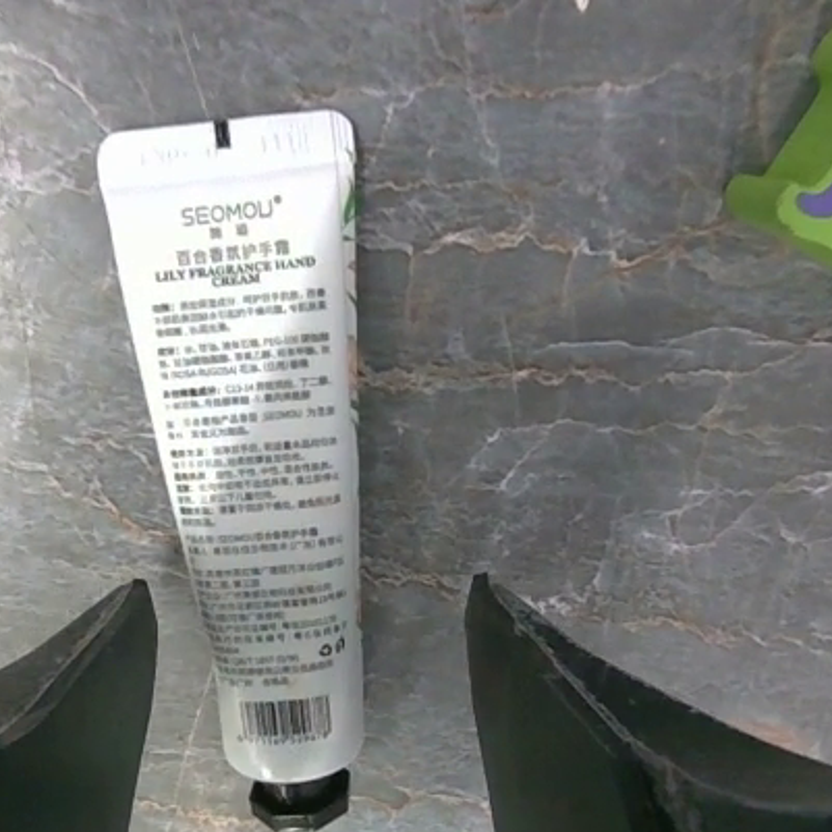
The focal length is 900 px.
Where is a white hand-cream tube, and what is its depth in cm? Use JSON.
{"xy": [229, 191], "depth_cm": 13.2}
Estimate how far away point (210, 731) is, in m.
0.173
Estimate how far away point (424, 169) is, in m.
0.133
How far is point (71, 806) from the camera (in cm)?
10.2
